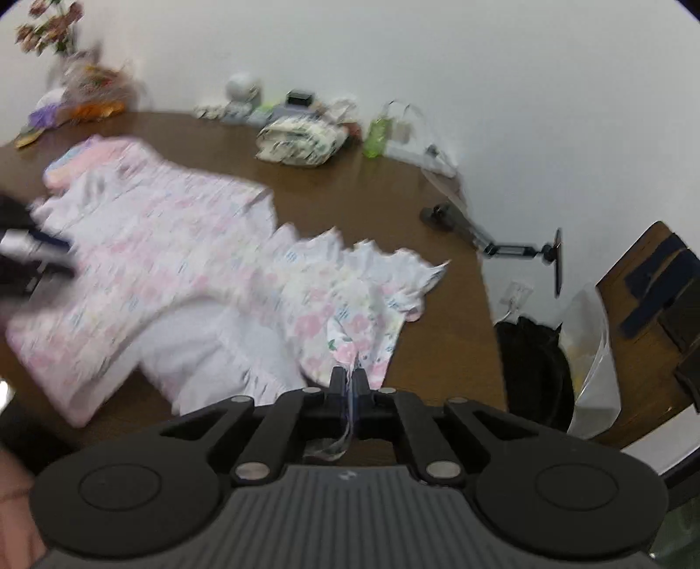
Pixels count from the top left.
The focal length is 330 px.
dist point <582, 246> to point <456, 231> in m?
~0.557 metres
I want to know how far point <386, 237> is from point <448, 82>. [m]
~0.462 metres
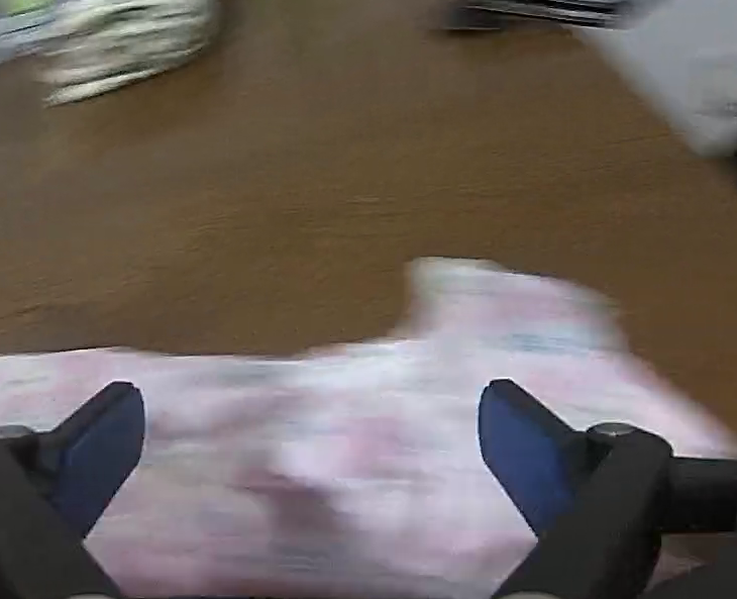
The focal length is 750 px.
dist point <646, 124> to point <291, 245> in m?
~0.184 metres
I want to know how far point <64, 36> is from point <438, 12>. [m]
~0.306 metres
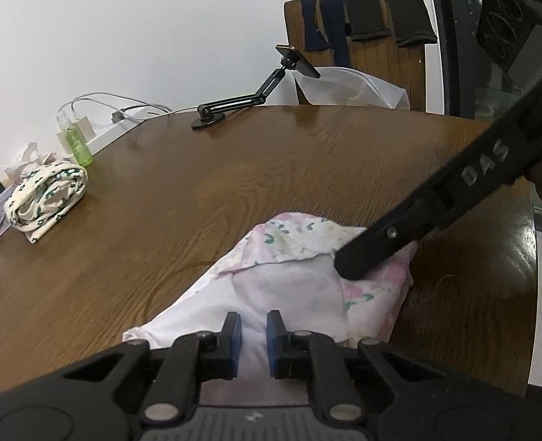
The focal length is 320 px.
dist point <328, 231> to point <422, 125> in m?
~0.232 metres
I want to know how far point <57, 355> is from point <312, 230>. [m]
~0.215 metres
